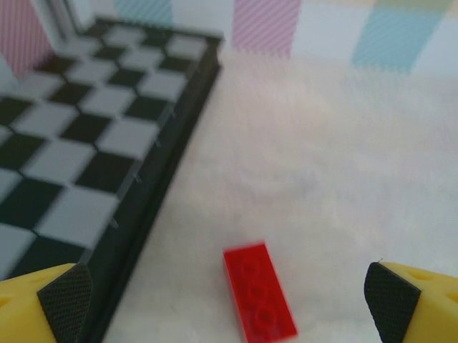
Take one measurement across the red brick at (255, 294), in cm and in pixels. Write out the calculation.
Real size: about 3.2 cm
Edge pixels: (235, 301), (280, 286)
Size in the image = sqrt((280 - 235)^2 + (301 - 286)^2) = 47 px
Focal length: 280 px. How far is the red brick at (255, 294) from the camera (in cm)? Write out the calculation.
Depth = focal length * real size / size in the image = 280 * 3.2 / 47 = 19.1 cm
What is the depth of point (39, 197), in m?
0.20
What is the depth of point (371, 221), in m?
0.25
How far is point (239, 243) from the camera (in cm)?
22.9
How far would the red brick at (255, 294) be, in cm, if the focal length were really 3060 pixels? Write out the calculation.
Depth = focal length * real size / size in the image = 3060 * 3.2 / 47 = 208.3 cm
